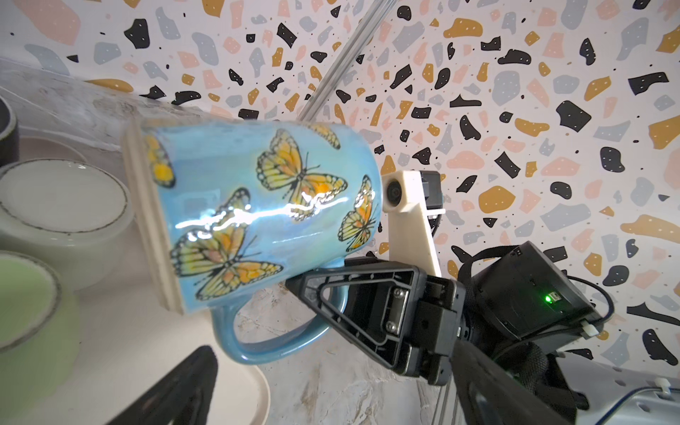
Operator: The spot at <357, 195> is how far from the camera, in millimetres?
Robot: 120
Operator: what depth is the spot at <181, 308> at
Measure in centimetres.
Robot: 8
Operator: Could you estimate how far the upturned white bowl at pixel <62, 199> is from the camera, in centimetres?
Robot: 18
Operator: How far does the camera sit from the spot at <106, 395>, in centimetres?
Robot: 20
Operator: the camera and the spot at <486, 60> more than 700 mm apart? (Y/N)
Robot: N
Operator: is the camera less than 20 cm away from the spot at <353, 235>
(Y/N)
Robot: Y
